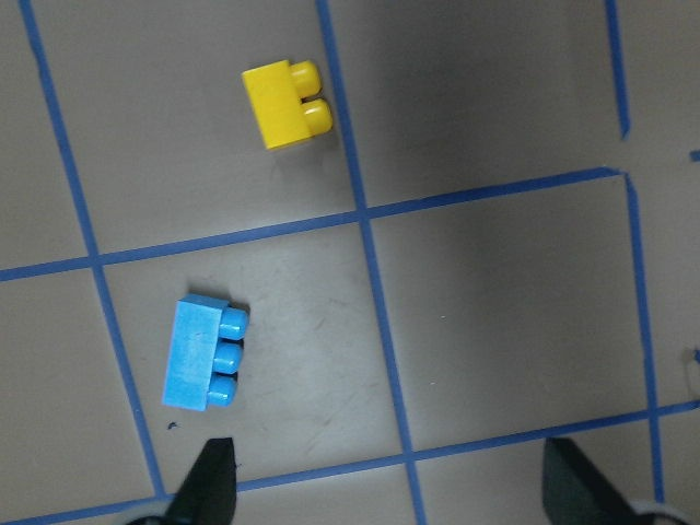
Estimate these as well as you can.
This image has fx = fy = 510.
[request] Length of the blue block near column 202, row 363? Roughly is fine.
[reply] Somewhere around 10cm.
